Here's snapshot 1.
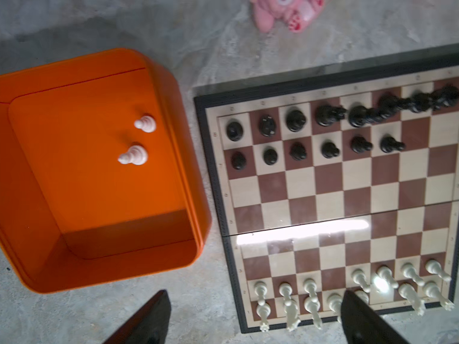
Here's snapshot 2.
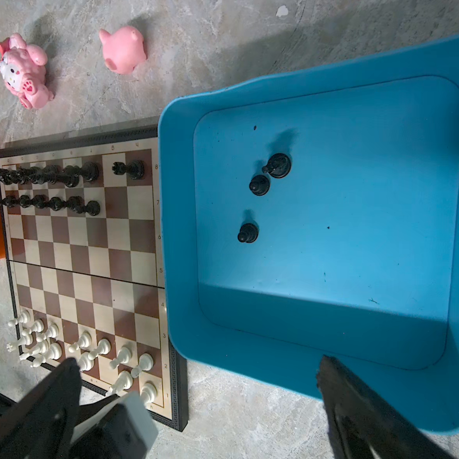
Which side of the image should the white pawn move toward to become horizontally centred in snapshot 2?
right
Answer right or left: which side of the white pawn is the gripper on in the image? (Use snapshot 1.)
left
